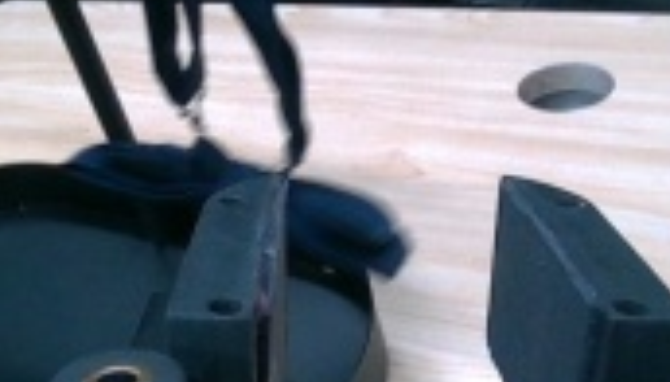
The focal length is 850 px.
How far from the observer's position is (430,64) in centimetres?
50.1

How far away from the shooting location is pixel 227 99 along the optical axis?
20.51 inches

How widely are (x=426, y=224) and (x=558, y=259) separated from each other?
0.300 meters

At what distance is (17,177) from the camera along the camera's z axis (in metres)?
0.452

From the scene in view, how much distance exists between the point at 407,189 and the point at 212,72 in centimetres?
20.2

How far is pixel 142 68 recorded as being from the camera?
23.07 inches

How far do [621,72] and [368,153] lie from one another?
0.464 feet

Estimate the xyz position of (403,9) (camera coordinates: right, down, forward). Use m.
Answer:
(0.045, -0.120, 0.567)

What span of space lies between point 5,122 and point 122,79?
0.082 meters

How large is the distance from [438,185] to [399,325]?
0.300ft

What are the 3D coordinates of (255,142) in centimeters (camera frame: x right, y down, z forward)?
(-4.5, -2.7, 47.4)

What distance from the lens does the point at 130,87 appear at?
1.851 ft

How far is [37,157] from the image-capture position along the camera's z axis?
1.697 ft

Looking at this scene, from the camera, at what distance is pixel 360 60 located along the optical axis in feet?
1.719

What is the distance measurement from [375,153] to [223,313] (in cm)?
36.6

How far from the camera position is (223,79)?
1.787 ft

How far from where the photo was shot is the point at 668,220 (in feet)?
1.158

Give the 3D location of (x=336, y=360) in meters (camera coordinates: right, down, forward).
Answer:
(0.001, 0.065, 0.324)
